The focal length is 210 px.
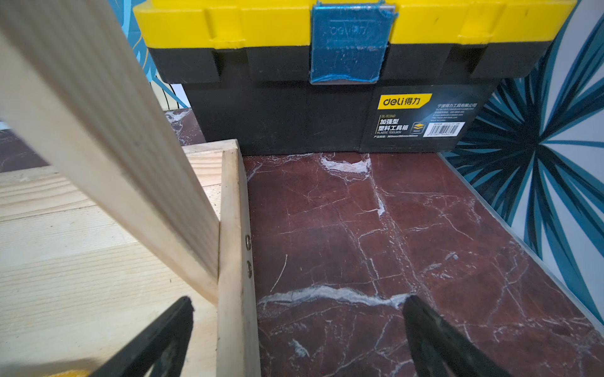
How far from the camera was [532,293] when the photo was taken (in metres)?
0.18

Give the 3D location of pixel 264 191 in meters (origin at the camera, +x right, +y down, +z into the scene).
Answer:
(-0.038, 0.006, 0.251)

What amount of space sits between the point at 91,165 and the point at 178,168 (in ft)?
0.15

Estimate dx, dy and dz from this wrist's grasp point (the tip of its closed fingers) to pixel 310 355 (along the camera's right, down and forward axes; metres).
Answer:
(0.010, 0.064, 0.058)

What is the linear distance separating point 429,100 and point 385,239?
14.6 centimetres

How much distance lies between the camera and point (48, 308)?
0.17 meters

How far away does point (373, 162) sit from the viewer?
281 mm

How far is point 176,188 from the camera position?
0.333 ft

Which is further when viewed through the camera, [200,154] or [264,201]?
[264,201]

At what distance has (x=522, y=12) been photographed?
0.552 ft

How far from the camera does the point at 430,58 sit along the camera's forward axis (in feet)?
0.62

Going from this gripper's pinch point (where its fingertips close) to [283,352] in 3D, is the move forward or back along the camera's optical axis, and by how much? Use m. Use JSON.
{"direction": "forward", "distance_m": 0.058}

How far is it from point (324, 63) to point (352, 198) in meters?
0.13

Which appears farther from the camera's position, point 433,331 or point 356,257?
point 356,257

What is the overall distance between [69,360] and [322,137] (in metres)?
0.28

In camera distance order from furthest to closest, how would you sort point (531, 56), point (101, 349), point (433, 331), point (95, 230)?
point (95, 230), point (531, 56), point (101, 349), point (433, 331)

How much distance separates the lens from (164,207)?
3.46 inches

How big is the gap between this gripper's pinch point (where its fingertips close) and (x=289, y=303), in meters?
0.09

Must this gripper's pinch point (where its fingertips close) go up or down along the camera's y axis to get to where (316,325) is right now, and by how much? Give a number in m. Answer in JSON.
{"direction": "down", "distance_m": 0.051}

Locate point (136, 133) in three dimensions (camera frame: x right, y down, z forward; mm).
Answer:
(-58, -17, 76)

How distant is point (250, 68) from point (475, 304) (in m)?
0.27

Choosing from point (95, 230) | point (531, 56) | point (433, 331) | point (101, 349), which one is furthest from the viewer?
point (95, 230)

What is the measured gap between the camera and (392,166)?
10.90 inches

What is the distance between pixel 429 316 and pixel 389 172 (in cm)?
21.3

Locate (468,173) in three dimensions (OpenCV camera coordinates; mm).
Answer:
(255, -17, 316)

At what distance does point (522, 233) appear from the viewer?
0.848 feet

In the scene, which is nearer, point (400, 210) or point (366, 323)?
point (366, 323)
